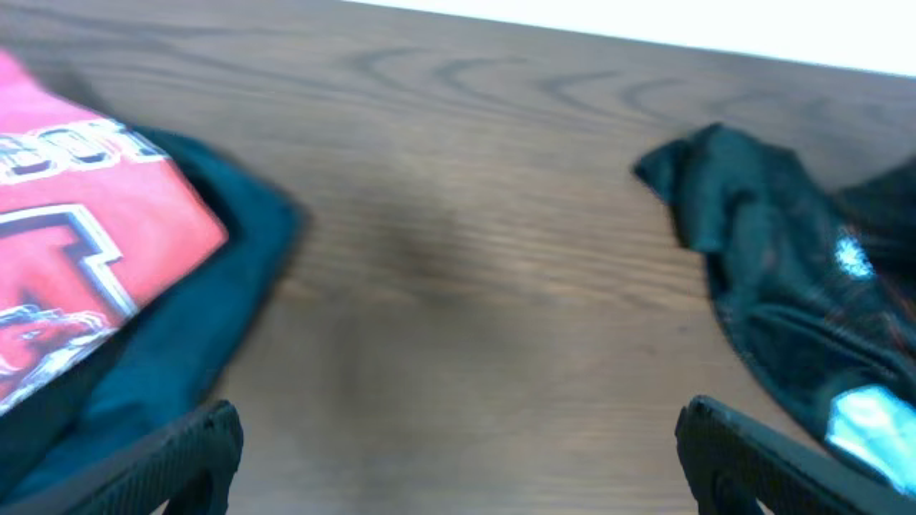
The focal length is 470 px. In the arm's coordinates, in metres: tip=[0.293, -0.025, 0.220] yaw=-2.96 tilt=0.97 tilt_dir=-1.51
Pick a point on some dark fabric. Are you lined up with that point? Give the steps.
Dark fabric: pixel (189, 328)
Going straight down, the gripper lands at: (394, 484)
Error right in the picture ~ -0.124 m
Error up in the picture ~ 0.074 m
Picture right, in the arm's axes = (cos(yaw), sin(yaw)) = (cos(-2.96), sin(-2.96)) = (-0.984, -0.181)
Picture up, in the arm's axes = (-sin(yaw), cos(yaw)) = (0.181, -0.984)
Move = error right * picture right + error up * picture up = -0.124 * (-0.984, -0.181) + 0.074 * (0.181, -0.984) = (0.135, -0.050) m
New position = tip + move = (0.293, -0.025) + (0.135, -0.050) = (0.428, -0.075) m
Length of the move = sqrt(0.135**2 + (-0.050)**2) = 0.144 m
Lined up (within 0.02 m)? 0.144 >= 0.02, so no
